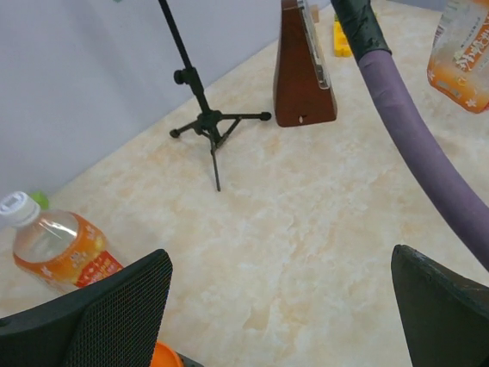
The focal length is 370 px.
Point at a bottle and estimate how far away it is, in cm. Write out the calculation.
Position in the image: (61, 250)
Edge pixels: (36, 275), (74, 214)
Size in pixels = sqrt((74 - 36)**2 + (275 - 214)**2) = 72 px
Real size ~ 7.2 cm
Depth = focal length * real size / size in pixels = 370 * 7.2 / 72 = 37.0 cm
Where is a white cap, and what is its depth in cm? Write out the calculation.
Position in the image: (18, 207)
Edge pixels: (6, 196), (31, 222)
Size in pixels = sqrt((31 - 6)**2 + (222 - 196)**2) = 36 px
Real size ~ 3.5 cm
Depth = focal length * real size / size in pixels = 370 * 3.5 / 36 = 36.0 cm
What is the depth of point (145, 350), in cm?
11.8
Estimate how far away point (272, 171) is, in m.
0.612
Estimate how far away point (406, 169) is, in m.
0.569
